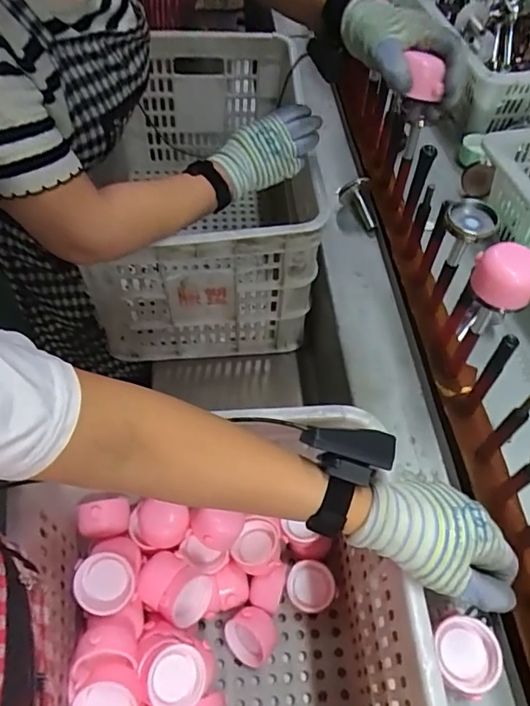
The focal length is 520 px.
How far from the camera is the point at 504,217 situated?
30.25 inches

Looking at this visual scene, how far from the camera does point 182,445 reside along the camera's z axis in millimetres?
361

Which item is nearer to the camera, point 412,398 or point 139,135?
point 412,398

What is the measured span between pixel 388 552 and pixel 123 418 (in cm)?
22.9

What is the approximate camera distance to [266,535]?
0.633 meters

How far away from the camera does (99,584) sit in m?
0.518

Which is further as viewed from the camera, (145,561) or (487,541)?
(145,561)

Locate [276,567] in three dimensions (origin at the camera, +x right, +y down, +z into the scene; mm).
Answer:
(14, 260, 625)

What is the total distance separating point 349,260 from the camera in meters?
0.763

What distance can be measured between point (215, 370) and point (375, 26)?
52.0cm

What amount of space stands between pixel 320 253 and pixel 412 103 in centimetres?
23.8

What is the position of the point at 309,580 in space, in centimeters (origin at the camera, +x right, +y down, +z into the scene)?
(5.6, 28.5, 64.8)

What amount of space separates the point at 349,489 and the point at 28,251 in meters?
0.620

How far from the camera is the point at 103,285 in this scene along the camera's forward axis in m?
0.693

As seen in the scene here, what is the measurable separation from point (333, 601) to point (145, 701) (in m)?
0.247

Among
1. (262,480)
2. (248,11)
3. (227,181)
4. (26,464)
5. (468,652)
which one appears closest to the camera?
(26,464)

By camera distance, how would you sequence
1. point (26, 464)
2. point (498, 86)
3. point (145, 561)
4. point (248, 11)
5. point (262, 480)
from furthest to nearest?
point (248, 11)
point (498, 86)
point (145, 561)
point (262, 480)
point (26, 464)

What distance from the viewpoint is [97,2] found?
0.557 m

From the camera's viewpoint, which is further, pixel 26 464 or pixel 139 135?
pixel 139 135

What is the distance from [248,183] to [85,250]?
0.767 feet

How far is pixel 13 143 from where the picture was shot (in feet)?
1.584

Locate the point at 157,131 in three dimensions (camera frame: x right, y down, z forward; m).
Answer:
(-0.210, -0.433, 1.012)

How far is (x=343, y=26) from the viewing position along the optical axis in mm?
521
